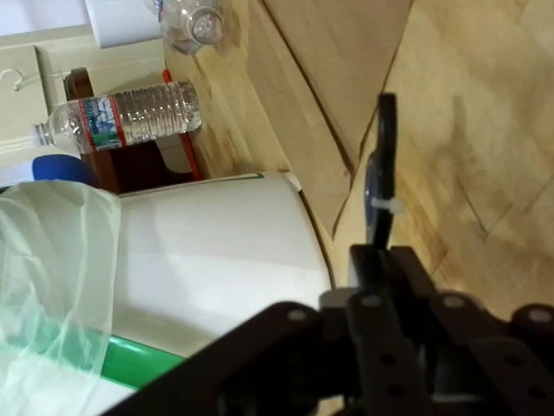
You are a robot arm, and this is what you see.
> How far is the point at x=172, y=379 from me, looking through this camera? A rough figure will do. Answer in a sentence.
From where the picture was taken, the point at x=172, y=379 is about 0.10 m away.
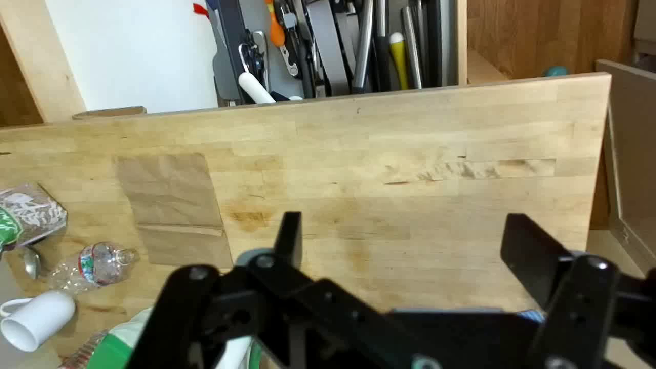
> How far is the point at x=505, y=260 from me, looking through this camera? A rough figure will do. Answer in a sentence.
From where the picture was taken, the point at x=505, y=260 is about 0.16 m away.
